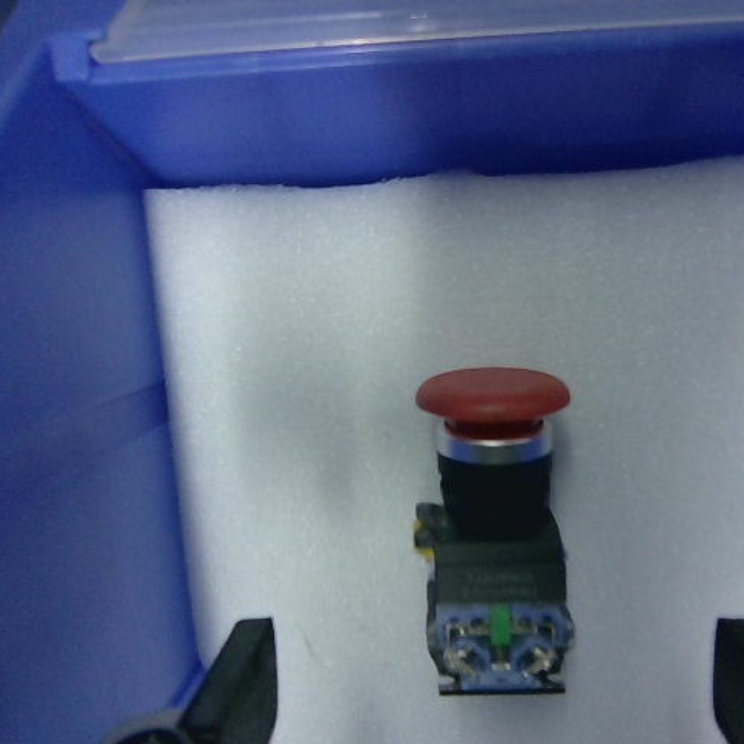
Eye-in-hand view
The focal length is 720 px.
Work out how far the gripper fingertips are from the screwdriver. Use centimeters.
I can't spot any screwdriver.
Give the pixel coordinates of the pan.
This image doesn't seem to have a pan in it.
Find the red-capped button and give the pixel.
493,520
